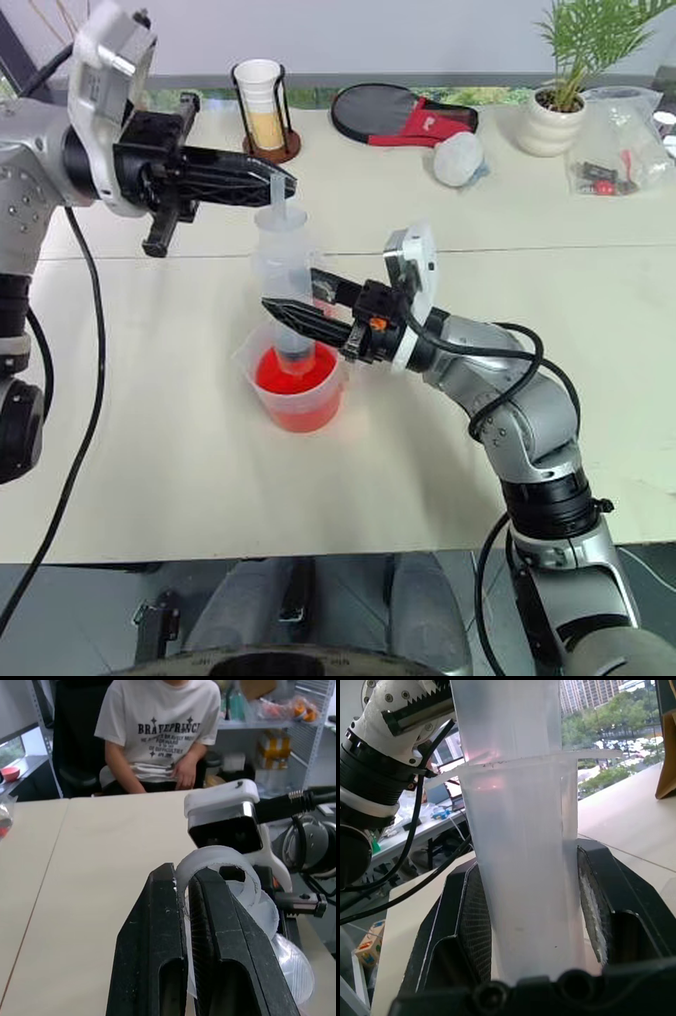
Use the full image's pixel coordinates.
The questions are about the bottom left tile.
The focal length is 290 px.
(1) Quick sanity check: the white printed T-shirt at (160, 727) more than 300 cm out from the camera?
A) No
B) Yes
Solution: A
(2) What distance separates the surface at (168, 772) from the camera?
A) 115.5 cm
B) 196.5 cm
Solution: A
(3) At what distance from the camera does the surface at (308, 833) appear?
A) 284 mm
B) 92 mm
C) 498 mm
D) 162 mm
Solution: A
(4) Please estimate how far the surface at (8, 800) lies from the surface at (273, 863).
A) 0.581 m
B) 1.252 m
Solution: A
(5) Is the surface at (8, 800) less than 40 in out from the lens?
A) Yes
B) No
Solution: A
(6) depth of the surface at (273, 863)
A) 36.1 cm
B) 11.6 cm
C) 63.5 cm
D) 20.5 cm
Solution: D
